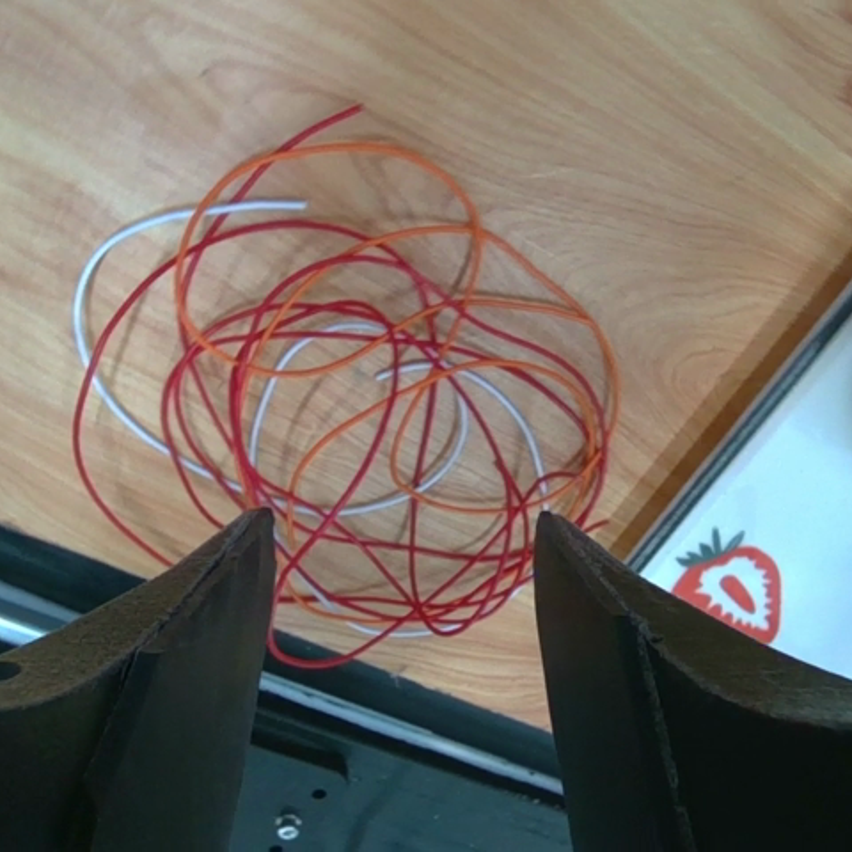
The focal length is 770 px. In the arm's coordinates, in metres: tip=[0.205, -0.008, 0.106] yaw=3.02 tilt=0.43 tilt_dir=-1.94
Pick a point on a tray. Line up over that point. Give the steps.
Tray: at (788, 542)
Going straight down, the gripper lands at: (371, 353)
Offset right in the image ≈ 0.162 m
Offset up in the image ≈ -0.085 m
Image right, in the arm's axes = (cos(yaw), sin(yaw)) = (cos(3.02), sin(3.02)) = (-0.993, 0.121)
Image up, in the arm's axes = (-sin(yaw), cos(yaw)) = (-0.121, -0.993)
Move = offset right * image right + offset up * image up = 0.162 * (-0.993, 0.121) + (-0.085) * (-0.121, -0.993) = (-0.151, 0.104) m
Target = tip + move = (0.205, -0.008) + (-0.151, 0.104) = (0.054, 0.096) m
Length of the move = sqrt((-0.151)^2 + 0.104^2) = 0.183 m
Lined up before the move (within 0.02 m)? 0.183 >= 0.02, so no
